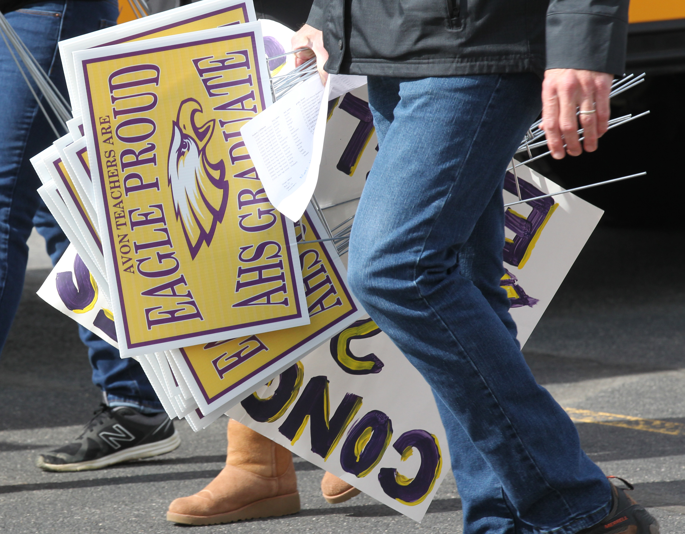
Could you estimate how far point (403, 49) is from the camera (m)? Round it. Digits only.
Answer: 1.81
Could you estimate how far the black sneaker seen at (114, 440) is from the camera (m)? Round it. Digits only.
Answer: 2.69
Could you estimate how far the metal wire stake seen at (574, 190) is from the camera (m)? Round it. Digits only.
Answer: 2.13
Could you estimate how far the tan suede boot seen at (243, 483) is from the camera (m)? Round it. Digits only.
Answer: 2.36
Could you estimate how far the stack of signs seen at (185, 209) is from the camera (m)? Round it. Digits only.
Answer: 2.08
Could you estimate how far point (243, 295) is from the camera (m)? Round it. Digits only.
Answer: 2.10
